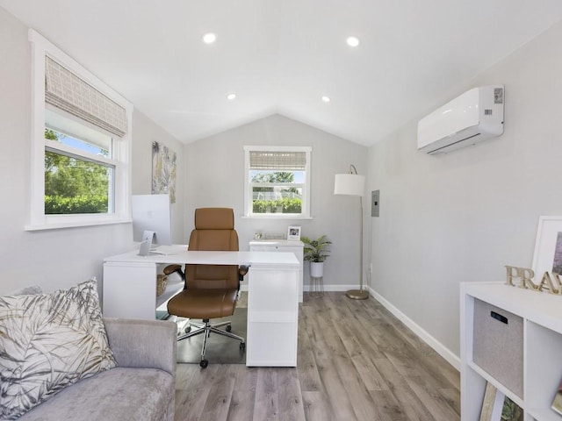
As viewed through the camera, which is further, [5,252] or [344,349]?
[344,349]

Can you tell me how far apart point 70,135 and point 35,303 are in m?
1.29

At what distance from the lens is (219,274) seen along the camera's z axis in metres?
2.78

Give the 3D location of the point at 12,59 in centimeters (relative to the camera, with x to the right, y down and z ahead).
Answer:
(-140, -79, 154)

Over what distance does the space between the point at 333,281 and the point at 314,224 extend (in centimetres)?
92

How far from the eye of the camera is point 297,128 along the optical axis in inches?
181

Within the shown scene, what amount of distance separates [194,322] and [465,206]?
9.09ft

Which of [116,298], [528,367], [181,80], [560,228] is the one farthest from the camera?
[181,80]

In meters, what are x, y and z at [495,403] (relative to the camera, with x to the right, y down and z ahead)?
(1.05, 0.95, 1.45)

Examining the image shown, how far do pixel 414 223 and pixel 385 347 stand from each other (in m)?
1.26

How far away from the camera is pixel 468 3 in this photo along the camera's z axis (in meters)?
1.61

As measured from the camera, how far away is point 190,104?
3287mm

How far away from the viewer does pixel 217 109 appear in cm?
363

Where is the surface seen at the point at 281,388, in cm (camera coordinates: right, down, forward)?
(0, 123, 204)

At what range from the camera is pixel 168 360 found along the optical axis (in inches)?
58.2

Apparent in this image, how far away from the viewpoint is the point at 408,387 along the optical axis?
206cm

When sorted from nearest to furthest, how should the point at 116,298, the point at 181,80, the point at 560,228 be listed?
the point at 560,228, the point at 116,298, the point at 181,80

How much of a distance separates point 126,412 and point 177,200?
3.38 m

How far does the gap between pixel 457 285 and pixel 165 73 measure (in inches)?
116

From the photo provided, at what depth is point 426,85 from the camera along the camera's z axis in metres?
2.47

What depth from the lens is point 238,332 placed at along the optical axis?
2932 millimetres

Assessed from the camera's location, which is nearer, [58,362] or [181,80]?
[58,362]
